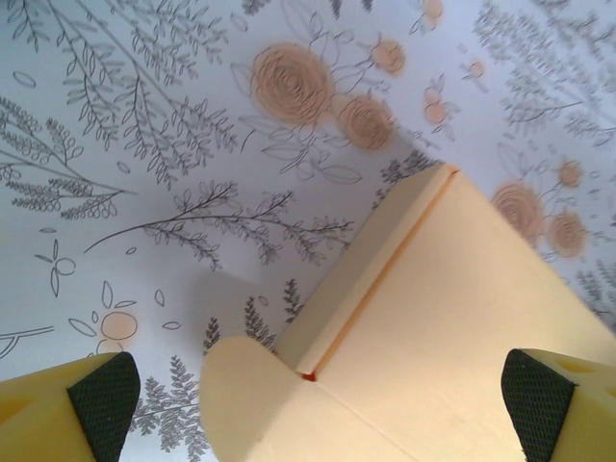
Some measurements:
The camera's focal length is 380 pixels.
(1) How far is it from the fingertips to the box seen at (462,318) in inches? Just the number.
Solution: 3.3
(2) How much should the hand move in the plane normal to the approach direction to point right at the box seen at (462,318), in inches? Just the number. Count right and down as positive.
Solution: [2.4, 1.1]
